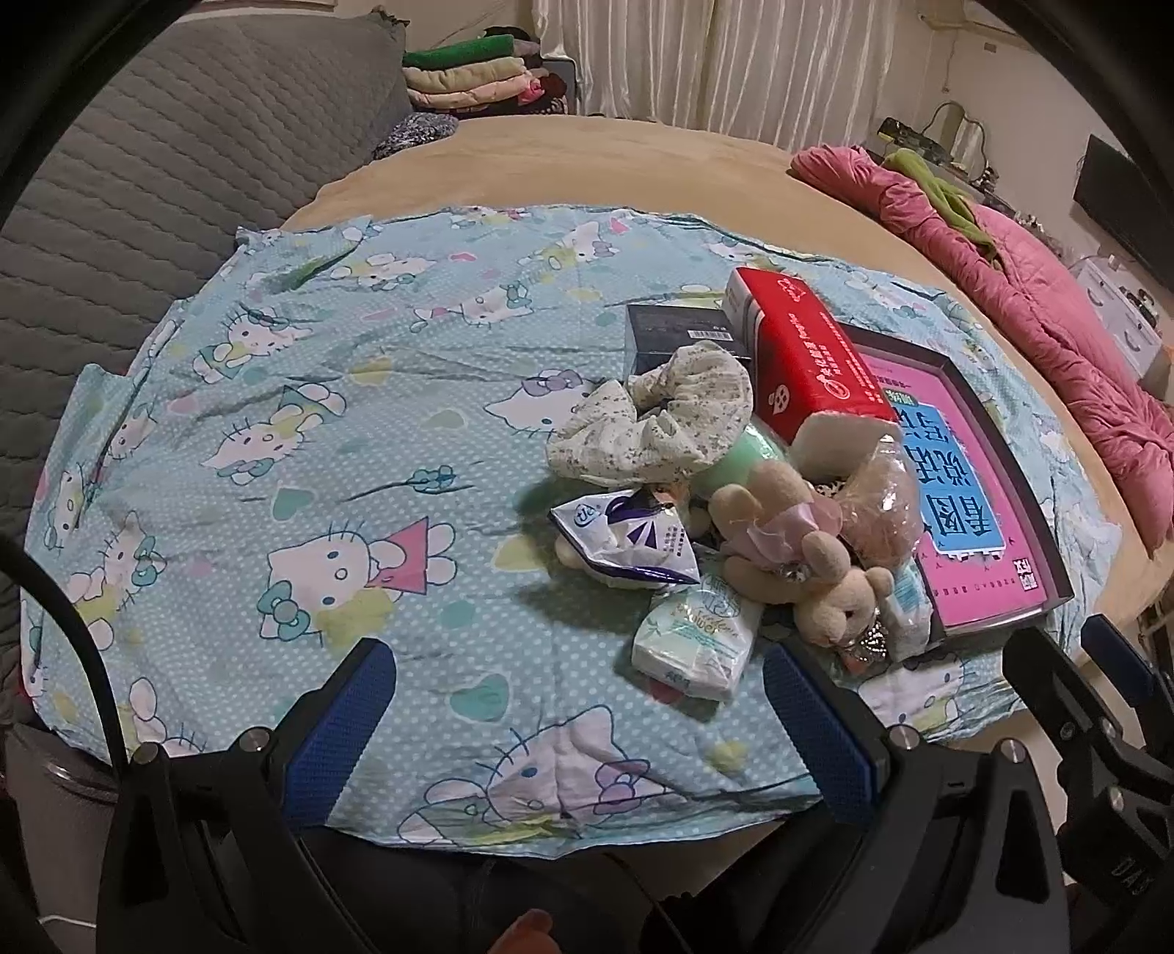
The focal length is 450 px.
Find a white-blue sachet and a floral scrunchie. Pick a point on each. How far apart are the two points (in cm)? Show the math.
White-blue sachet: at (624, 536), depth ≈ 19.4 cm
Floral scrunchie: at (660, 418), depth ≈ 20.6 cm
Difference in the image plane ≈ 5.7 cm
Depth difference = 20.6 − 19.4 = 1.2 cm
Straight-line distance = √(difference in the image plane² + depth difference²) = √(5.7² + 1.2²) = 5.8 cm
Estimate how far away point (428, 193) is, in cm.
57.8
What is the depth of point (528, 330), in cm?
36.4
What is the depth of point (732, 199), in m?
0.643
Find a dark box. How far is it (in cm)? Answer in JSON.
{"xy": [675, 330], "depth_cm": 27.6}
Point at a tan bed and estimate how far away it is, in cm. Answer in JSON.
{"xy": [587, 161], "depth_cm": 71.5}
